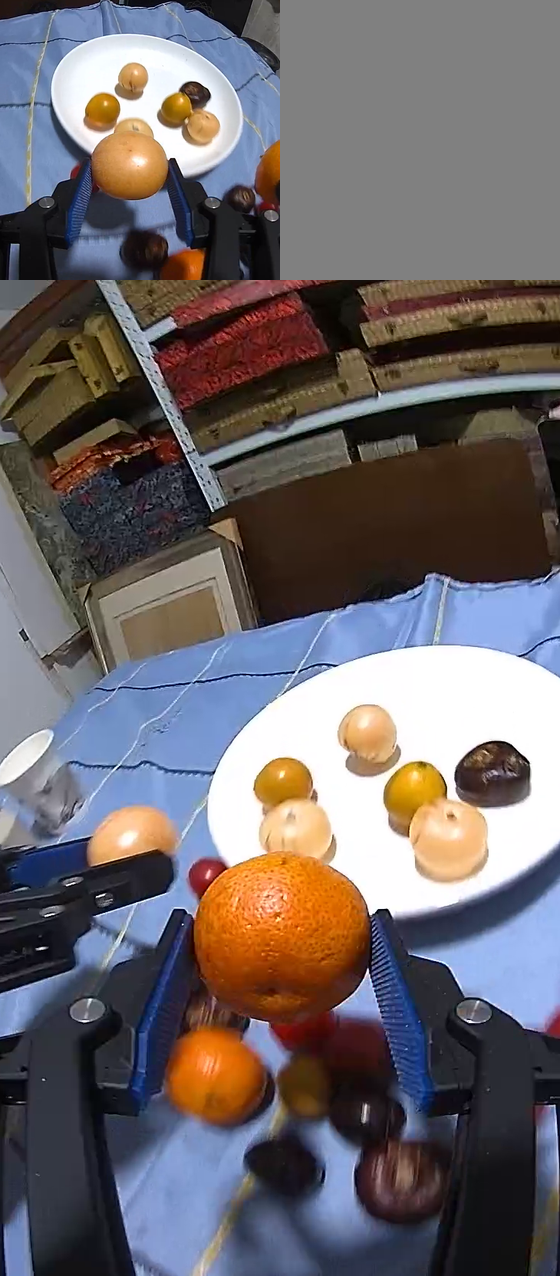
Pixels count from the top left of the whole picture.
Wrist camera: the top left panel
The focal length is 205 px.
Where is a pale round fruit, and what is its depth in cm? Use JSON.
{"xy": [130, 165], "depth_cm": 10.2}
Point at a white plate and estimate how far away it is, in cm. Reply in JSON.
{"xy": [98, 51], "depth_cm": 31.0}
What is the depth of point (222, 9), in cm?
121.4
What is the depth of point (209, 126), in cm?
22.3
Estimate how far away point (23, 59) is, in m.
0.310
